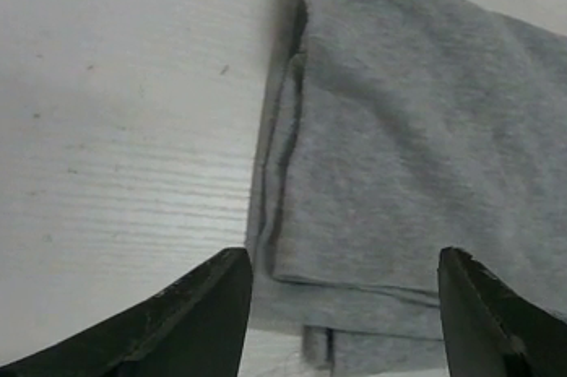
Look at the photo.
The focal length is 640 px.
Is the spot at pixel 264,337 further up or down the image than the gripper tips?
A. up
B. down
B
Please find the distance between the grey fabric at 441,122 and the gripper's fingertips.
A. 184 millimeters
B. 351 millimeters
A
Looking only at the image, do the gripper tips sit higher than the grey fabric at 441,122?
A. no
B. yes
A
